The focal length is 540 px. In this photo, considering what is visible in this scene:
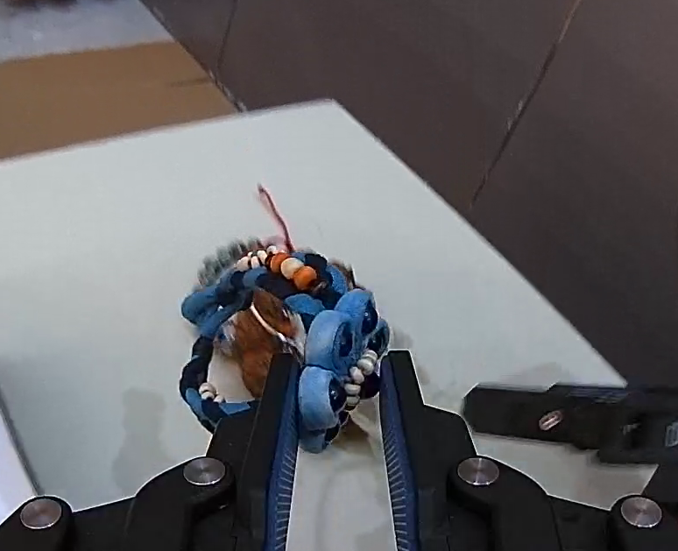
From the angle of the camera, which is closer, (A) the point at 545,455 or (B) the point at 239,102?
(A) the point at 545,455

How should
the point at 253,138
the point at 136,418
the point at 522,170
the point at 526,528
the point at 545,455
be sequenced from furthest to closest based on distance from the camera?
1. the point at 522,170
2. the point at 253,138
3. the point at 545,455
4. the point at 136,418
5. the point at 526,528

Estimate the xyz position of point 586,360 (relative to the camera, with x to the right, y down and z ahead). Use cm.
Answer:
(15.4, 5.6, 31.1)

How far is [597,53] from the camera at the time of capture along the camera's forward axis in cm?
56.8

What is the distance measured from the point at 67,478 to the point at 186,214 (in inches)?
6.62

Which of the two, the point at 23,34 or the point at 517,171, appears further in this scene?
the point at 23,34

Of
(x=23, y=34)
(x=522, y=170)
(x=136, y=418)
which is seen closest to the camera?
(x=136, y=418)

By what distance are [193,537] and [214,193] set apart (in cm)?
27.2

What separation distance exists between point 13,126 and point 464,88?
88.9 centimetres

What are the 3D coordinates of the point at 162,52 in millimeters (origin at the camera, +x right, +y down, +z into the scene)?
(-474, -588, 1297)

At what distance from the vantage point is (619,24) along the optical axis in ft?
1.744

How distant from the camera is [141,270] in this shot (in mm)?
266

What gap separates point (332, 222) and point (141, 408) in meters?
0.169

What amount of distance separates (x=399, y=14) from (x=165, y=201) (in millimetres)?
634

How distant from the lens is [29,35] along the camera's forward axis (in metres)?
1.193

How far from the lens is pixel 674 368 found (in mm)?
603

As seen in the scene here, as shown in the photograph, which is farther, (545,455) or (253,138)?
(253,138)

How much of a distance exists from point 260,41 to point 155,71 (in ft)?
1.091

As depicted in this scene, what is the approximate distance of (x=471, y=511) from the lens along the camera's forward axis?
3.02 inches

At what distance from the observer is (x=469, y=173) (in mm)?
779

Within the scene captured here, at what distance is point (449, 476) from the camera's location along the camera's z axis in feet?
0.269

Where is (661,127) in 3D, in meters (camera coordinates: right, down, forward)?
(0.382, -0.166, 0.537)

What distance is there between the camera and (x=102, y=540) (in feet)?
0.228
